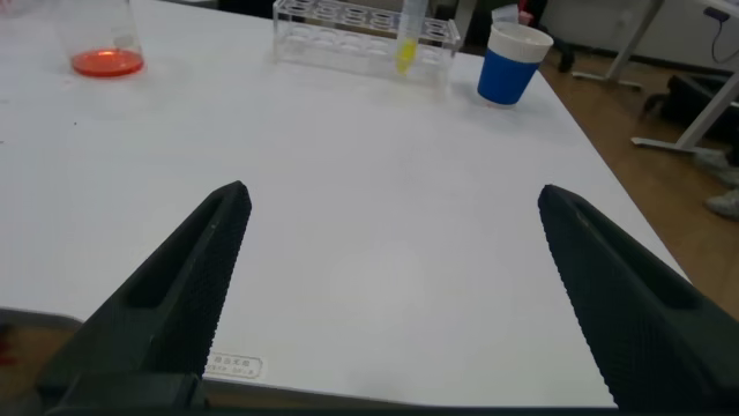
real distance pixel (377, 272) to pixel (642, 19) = 310.9 centimeters
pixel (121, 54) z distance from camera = 41.3 centimeters
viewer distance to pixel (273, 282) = 25.9 centimeters
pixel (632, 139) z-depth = 207.5 centimeters
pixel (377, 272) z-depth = 27.9 centimeters
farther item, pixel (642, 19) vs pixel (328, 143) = Pixel (642, 19)
